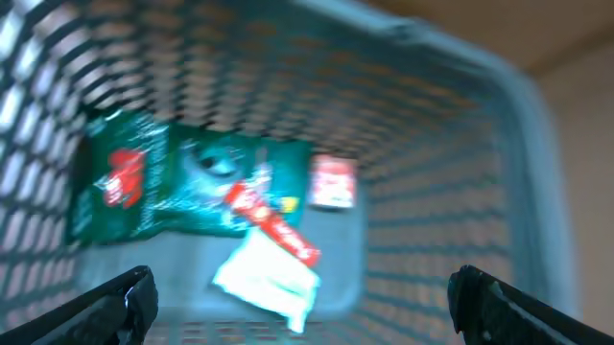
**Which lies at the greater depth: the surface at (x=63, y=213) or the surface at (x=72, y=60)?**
the surface at (x=63, y=213)

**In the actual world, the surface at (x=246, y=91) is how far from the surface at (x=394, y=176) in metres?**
0.23 m

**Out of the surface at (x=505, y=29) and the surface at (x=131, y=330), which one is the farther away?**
the surface at (x=505, y=29)

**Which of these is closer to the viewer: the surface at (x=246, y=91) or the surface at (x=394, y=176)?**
the surface at (x=246, y=91)

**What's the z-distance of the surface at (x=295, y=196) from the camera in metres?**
0.43 m

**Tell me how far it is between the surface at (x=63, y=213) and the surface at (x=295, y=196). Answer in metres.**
0.26 m

